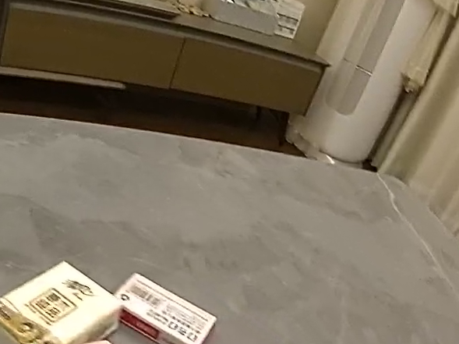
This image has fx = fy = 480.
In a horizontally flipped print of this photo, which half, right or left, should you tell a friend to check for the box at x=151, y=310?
Right.

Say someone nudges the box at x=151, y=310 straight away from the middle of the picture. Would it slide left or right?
Left.

